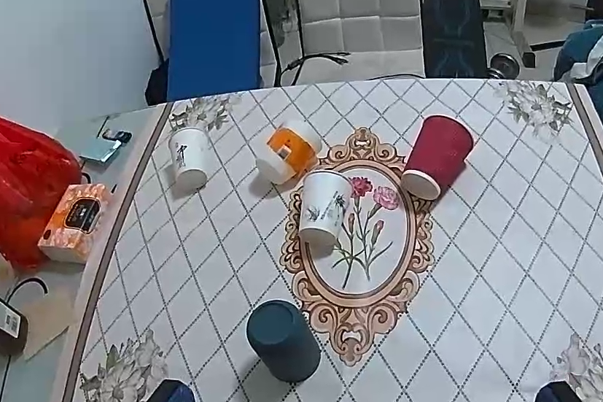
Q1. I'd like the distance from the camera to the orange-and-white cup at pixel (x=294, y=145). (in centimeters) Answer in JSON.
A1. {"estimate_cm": 66.5}

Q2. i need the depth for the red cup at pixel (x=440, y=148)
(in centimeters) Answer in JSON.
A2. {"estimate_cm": 63.3}

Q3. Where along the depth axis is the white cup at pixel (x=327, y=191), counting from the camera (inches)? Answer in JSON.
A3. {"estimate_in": 24.2}

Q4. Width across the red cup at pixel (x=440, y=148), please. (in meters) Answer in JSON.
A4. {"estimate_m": 0.080}

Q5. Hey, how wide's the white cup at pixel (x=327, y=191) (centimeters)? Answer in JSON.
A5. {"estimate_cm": 6.3}

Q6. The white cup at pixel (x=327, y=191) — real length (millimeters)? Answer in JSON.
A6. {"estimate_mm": 107}

